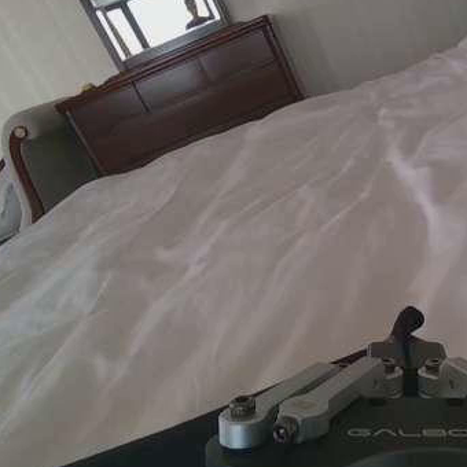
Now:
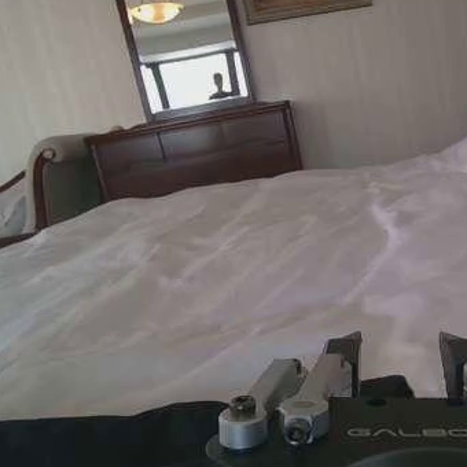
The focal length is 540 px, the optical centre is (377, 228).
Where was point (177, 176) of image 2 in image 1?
[166, 127]
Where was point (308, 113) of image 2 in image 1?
[292, 25]
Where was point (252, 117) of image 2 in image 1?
[230, 43]
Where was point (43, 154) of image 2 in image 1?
[15, 134]
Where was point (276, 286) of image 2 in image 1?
[266, 363]
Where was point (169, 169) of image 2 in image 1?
[156, 121]
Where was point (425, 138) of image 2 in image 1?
[428, 25]
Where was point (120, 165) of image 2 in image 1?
[102, 127]
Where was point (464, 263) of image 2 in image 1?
out of view
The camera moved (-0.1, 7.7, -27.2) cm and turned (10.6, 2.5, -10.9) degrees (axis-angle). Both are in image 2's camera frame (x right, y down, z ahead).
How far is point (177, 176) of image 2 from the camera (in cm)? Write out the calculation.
In image 1: (166, 127)
Lens distortion: small
Without the rotation = (166, 127) rotated by (-10.6, -2.5, 10.9) degrees = (157, 187)
Disparity in x = 157 - 177 = -20 px
Pixels from centre = 157 - 377 = -220 px
Depth = (focal length * move right - pixels from centre * move ahead) / disparity = (540 * (-0.1) - (-220) * (-27.2)) / (-20) = (-54 - 5984) / (-20) = -6038 / (-20) = 301.9 cm
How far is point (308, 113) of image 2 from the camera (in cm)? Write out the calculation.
In image 1: (292, 25)
Lens distortion: small
Without the rotation = (292, 25) rotated by (-10.6, -2.5, 10.9) degrees = (302, 118)
Disparity in x = 302 - 308 = -6 px, too small to triangulate
Depth: about 350.6 cm
